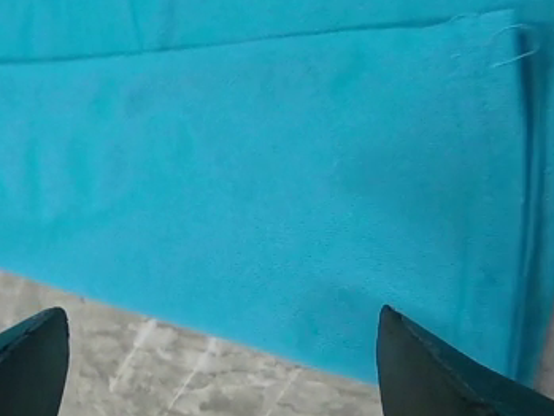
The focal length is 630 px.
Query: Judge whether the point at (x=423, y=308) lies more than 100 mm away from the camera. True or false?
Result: True
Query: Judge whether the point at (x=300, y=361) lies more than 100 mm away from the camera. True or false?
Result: True
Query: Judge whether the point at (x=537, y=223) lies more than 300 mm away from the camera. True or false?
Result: False
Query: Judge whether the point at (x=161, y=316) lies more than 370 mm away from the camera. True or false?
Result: False
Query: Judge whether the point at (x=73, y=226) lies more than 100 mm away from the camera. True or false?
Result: True
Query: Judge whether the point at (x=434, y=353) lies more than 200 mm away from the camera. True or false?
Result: False
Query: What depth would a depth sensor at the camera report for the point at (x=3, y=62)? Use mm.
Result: 282
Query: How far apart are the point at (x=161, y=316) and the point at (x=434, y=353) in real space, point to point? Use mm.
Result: 170
